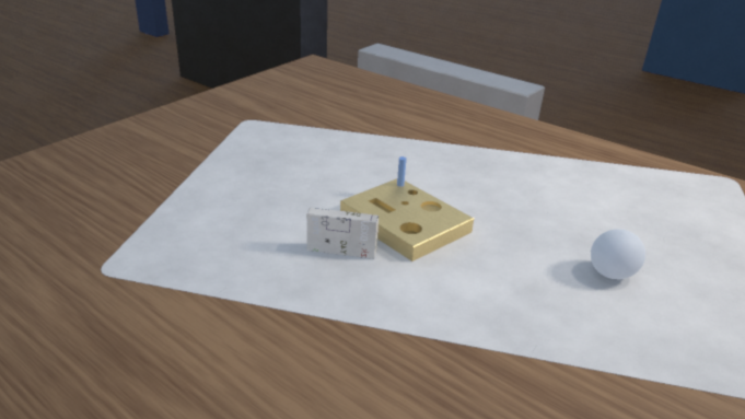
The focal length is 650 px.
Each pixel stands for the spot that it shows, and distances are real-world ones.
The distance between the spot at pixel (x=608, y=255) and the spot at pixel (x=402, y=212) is 20.6 cm.
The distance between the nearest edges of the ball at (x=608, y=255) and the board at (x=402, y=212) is 11.8 cm.
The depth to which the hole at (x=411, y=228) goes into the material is 1.0 cm.
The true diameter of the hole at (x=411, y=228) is 2.3 cm.
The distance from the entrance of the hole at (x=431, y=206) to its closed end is 0.4 cm.
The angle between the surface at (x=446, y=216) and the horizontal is 1°.
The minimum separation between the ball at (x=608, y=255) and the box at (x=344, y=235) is 20.5 cm.
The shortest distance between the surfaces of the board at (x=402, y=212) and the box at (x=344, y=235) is 1.7 cm.
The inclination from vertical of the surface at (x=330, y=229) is 0°.
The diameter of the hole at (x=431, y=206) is 2.3 cm.
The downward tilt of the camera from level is 31°.
